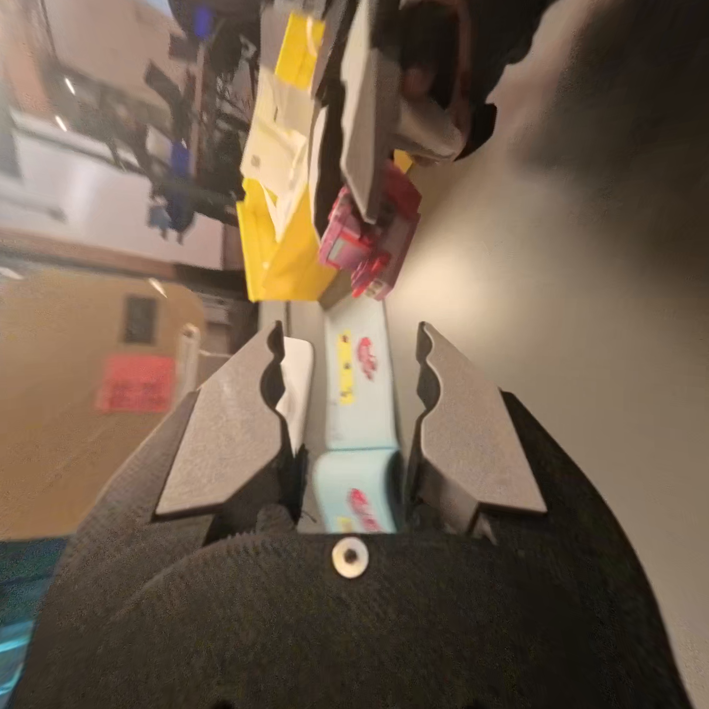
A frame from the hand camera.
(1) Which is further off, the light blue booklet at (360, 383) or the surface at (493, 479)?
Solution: The light blue booklet at (360, 383)
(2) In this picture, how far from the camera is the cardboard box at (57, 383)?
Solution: 383 mm
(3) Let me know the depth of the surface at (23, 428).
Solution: 368 mm
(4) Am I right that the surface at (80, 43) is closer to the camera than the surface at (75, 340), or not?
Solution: No
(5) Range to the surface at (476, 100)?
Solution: 176 mm
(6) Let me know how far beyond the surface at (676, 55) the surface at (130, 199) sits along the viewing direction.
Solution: 4055 mm
